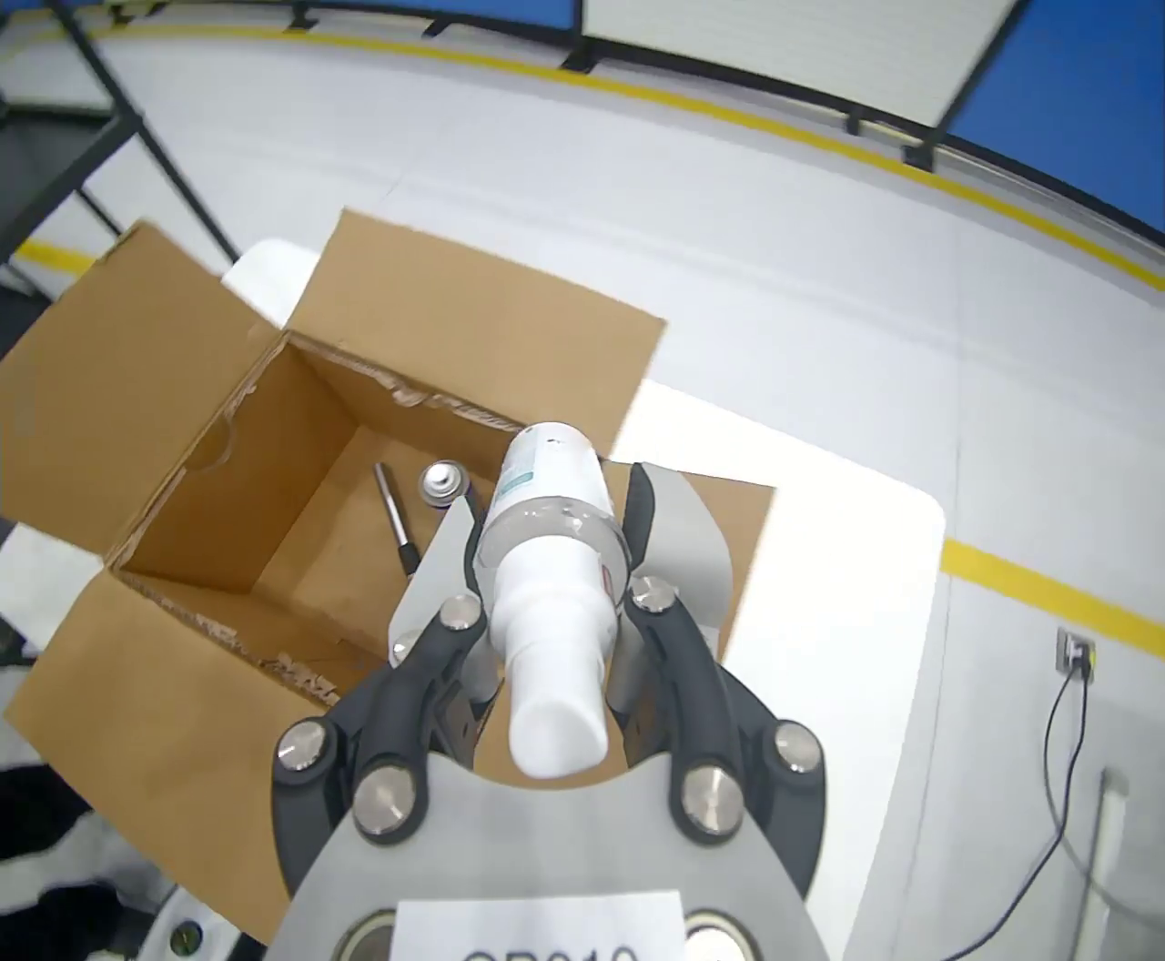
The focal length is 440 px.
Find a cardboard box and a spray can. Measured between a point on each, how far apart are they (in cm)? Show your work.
Cardboard box: at (200, 445), depth ≈ 34.4 cm
Spray can: at (447, 479), depth ≈ 38.3 cm
Gap in the image plane ≈ 19.1 cm
Depth gap = 38.3 − 34.4 = 3.9 cm
Distance = √(gap in the image plane² + depth gap²) = √(19.1² + 3.9²) = 19.5 cm
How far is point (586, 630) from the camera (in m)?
0.077
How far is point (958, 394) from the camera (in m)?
1.247
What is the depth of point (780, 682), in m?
0.420
